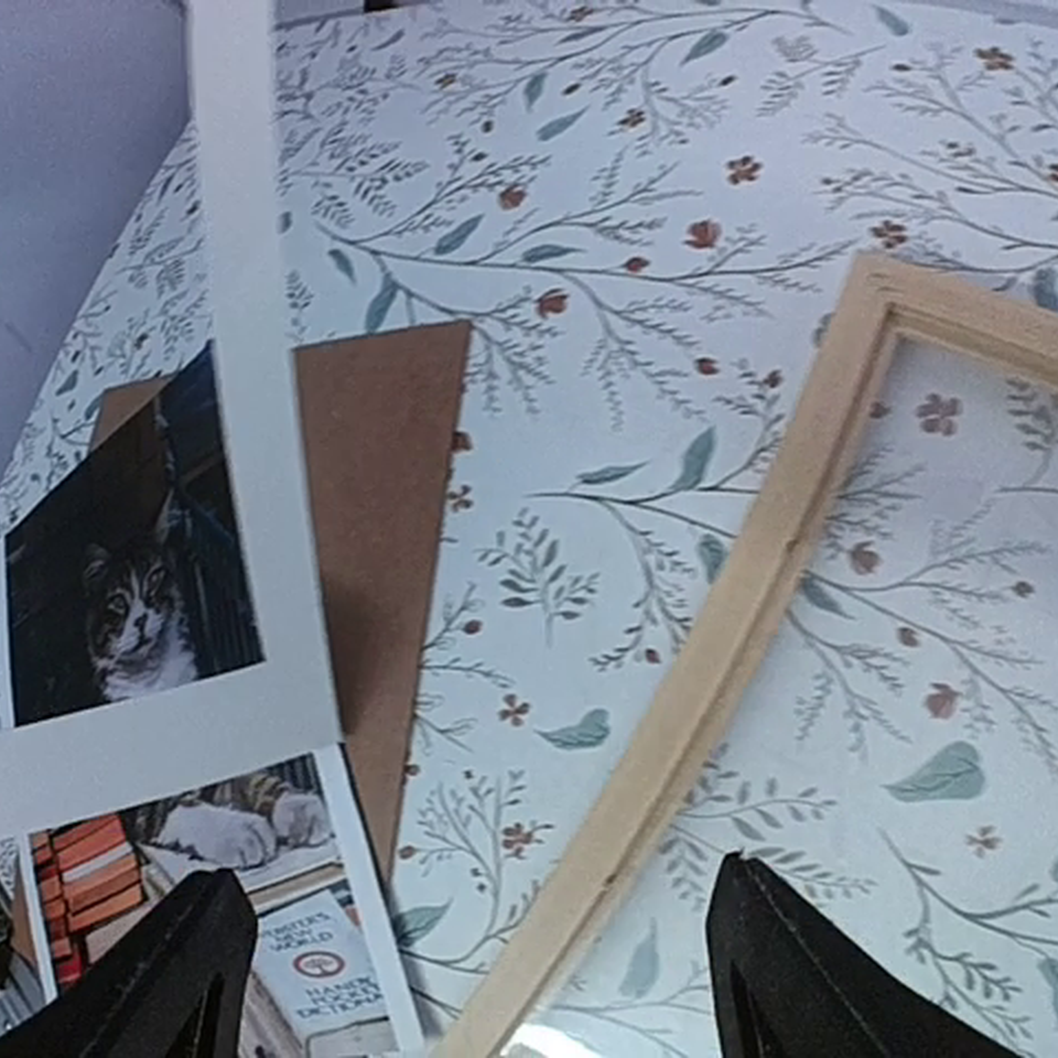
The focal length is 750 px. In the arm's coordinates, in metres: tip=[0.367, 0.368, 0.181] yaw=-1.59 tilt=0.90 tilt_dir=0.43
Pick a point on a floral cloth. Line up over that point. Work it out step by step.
Floral cloth: pixel (640, 188)
Spot straight below the gripper: (715, 821)
Error right in the image ≈ 0.004 m
Error up in the image ≈ 0.270 m
Image right, in the arm's axes = (cos(yaw), sin(yaw)) = (cos(-1.59), sin(-1.59)) = (-0.019, -1.000)
Image up, in the arm's axes = (-sin(yaw), cos(yaw)) = (1.000, -0.019)
Move = error right × image right + error up × image up = 0.004 × (-0.019, -1.000) + 0.270 × (1.000, -0.019) = (0.270, -0.009) m
Goal = tip + move = (0.367, 0.368) + (0.270, -0.009) = (0.637, 0.359) m
Distance to move = √(0.270² + (-0.009)²) = 0.270 m
Lined up already (within 0.02 m)? 0.270 ≥ 0.02, so no
